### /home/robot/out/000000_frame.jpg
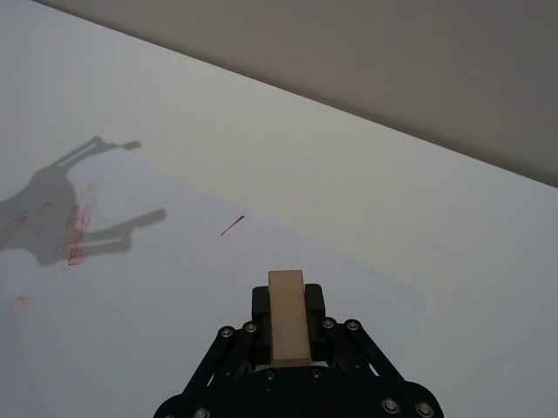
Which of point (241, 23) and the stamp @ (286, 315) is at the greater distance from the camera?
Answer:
Point (241, 23).
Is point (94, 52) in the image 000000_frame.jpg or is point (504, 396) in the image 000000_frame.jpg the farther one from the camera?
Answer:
Point (94, 52) in the image 000000_frame.jpg, by depth.
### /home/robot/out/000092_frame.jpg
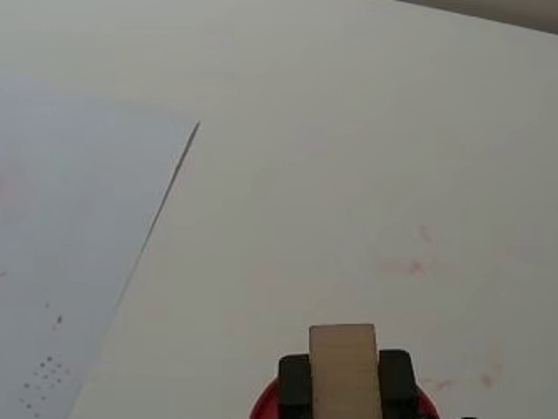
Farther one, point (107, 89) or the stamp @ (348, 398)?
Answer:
Point (107, 89) is deeper.
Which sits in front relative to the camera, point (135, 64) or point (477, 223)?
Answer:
Point (477, 223) is in front.
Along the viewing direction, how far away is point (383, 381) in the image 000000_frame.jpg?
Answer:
I'd say 10.6 cm.
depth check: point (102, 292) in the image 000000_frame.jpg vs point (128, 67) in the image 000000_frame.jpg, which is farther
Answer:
Farther: point (128, 67) in the image 000000_frame.jpg
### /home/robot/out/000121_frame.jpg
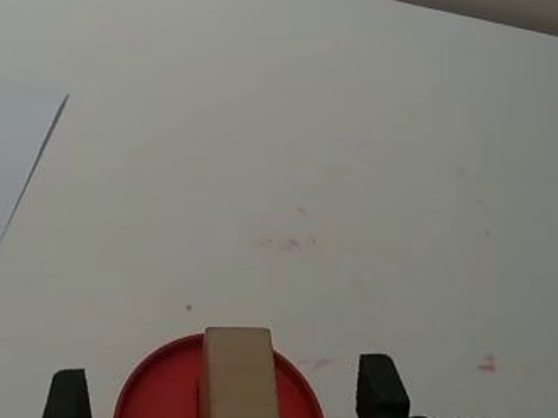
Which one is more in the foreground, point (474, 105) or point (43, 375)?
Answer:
Point (43, 375) sits closer.
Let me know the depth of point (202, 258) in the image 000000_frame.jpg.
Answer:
It's about 21.8 cm away.
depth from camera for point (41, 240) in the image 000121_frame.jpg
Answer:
Somewhere near 24.0 cm.
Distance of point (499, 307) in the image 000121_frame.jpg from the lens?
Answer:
26.5 cm from the camera.
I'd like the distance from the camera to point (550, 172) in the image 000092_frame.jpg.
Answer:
30.1 cm or so.
